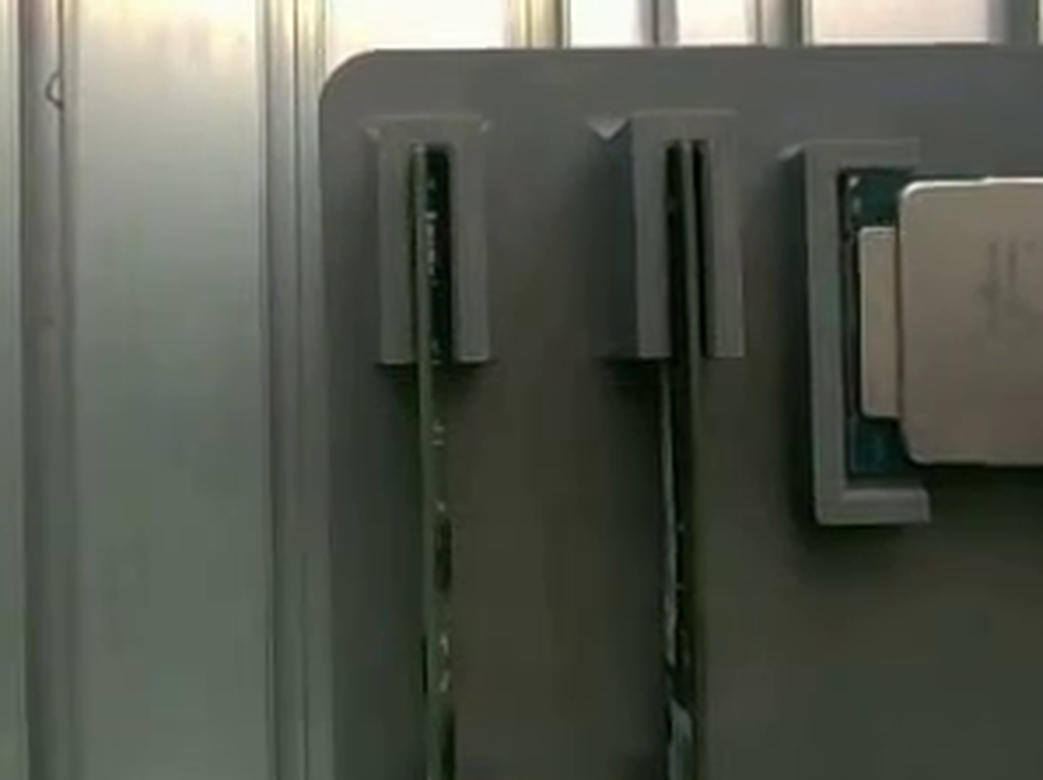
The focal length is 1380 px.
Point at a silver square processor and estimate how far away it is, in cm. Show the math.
Position in the image: (1020, 316)
Endpoints: (1023, 180), (1023, 466)
Size in the image = 466 − 180 = 286 px
Real size ≈ 4.3 cm
Depth = focal length × real size / size in the image = 1380 × 4.3 / 286 = 20.7 cm
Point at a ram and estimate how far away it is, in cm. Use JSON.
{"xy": [439, 536], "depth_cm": 20.1}
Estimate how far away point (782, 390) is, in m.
0.217
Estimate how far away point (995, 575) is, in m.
0.218
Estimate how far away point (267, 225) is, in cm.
22.4
